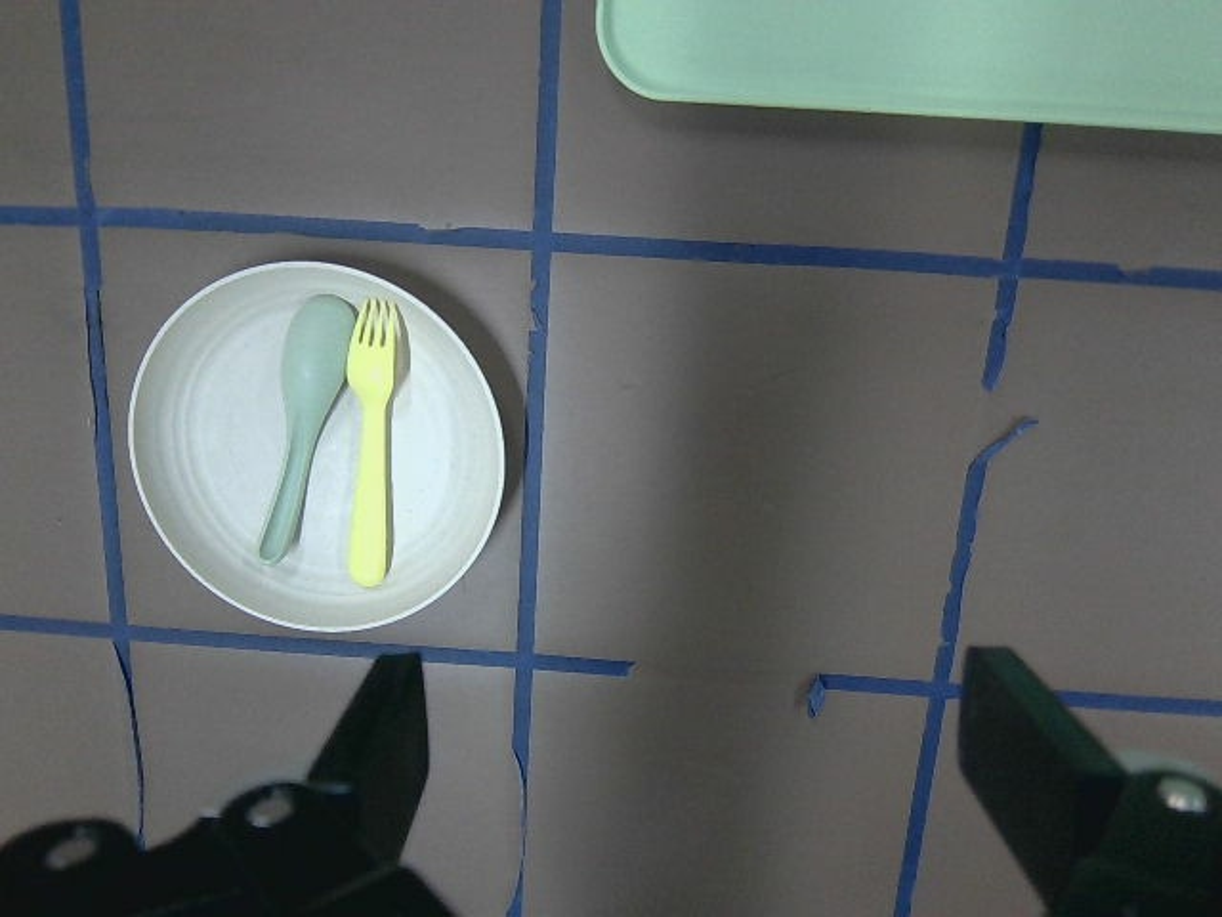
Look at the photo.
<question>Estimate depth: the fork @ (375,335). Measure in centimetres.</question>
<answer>about 45.4 centimetres</answer>
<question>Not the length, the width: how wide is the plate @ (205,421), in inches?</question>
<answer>about 7.9 inches</answer>
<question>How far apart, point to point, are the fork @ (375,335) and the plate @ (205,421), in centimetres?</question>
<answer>about 11.4 centimetres</answer>
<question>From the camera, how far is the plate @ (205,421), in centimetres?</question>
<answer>about 48.5 centimetres</answer>
